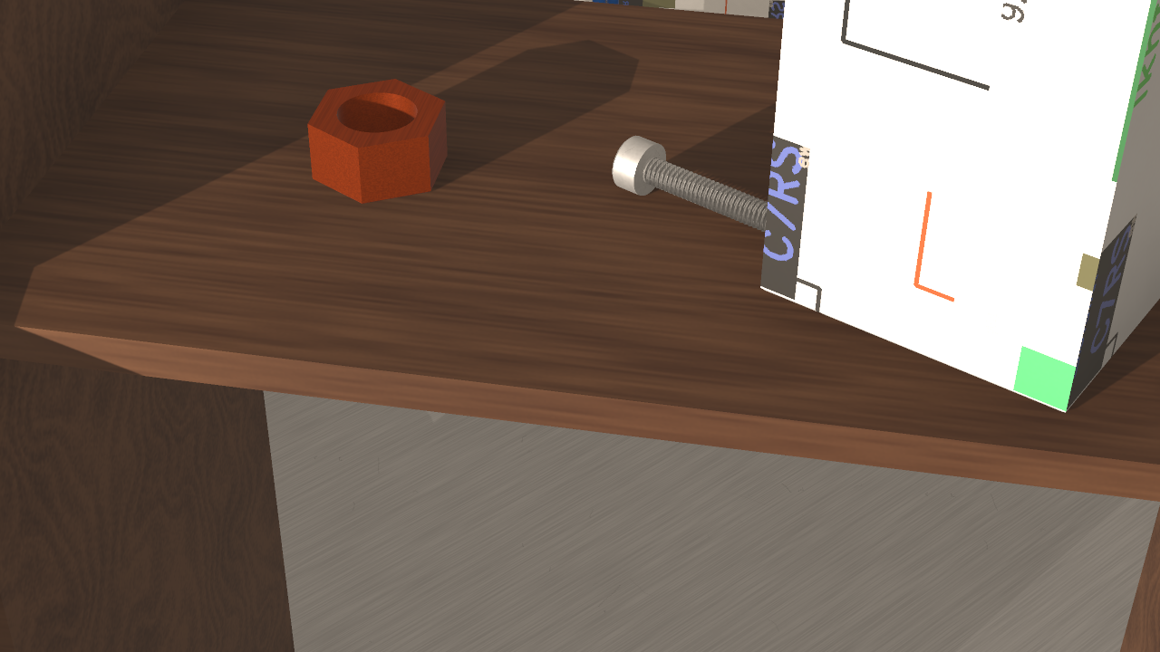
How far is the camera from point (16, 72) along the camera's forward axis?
14.20 inches

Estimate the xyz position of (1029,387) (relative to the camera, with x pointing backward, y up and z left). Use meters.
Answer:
(-0.319, -0.011, -0.080)

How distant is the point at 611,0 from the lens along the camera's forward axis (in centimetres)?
216.2

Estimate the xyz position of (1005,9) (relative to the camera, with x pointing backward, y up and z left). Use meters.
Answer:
(-0.285, 0.050, -0.068)

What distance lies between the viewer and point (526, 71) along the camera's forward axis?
1.369 feet

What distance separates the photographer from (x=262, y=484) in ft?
1.817

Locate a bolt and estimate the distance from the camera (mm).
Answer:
(653, 170), 369 mm

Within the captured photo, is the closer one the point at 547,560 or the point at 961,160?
the point at 961,160

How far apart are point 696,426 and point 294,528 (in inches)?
15.64

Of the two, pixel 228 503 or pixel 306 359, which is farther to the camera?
pixel 228 503

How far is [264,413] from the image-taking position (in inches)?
21.55

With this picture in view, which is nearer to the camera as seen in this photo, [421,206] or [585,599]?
[421,206]

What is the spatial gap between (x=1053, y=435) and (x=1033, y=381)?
11mm

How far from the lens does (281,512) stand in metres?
0.697

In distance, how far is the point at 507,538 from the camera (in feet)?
2.255

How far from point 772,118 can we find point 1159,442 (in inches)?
4.95

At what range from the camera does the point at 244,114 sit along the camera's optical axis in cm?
40.0

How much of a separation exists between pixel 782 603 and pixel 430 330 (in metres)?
0.356
